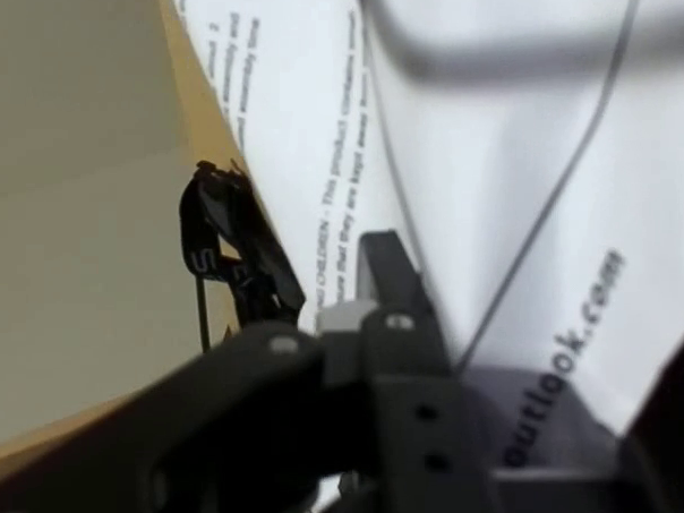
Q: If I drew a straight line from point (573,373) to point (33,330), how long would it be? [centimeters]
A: They're about 133.3cm apart.
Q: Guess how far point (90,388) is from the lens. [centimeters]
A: The depth is 127.5cm.
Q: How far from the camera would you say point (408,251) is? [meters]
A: The camera is 0.155m from point (408,251).
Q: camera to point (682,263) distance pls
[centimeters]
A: 9.7cm or so.
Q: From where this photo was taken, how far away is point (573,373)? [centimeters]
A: I'd estimate 10.8cm.
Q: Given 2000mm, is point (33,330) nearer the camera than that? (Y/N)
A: Y
